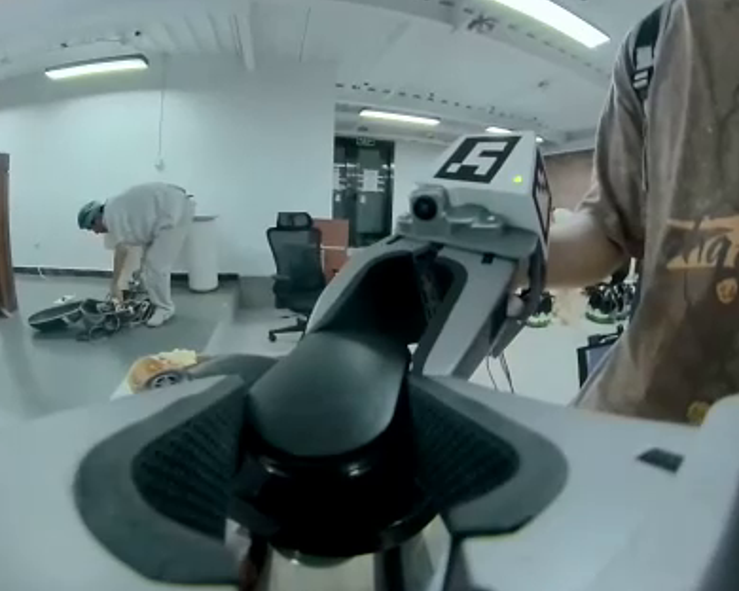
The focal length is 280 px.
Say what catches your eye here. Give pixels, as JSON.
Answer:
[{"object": "black lid handle", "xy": [334, 404]}]

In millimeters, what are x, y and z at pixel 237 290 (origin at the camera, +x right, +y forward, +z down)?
(-1363, 2783, -17)

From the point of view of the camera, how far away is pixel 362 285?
187 millimetres

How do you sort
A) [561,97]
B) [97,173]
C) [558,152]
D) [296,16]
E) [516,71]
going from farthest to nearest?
[558,152], [561,97], [516,71], [97,173], [296,16]

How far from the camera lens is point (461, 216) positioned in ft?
0.592

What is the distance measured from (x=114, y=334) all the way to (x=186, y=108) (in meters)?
2.453

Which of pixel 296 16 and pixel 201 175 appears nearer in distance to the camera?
pixel 296 16

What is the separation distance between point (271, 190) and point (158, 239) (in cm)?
150.2

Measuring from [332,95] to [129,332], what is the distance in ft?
10.211

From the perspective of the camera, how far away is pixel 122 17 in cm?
106.3

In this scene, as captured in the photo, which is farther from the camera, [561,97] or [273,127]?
[561,97]

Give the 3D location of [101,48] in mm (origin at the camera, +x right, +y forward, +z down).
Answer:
(-2701, 1412, -2439)

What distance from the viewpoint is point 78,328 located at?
1412 millimetres

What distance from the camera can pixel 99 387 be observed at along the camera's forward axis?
1044 millimetres

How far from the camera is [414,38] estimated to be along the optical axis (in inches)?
85.09

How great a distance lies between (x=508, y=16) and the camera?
5.479ft

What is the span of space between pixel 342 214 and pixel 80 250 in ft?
13.876

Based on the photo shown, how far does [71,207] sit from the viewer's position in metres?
2.078
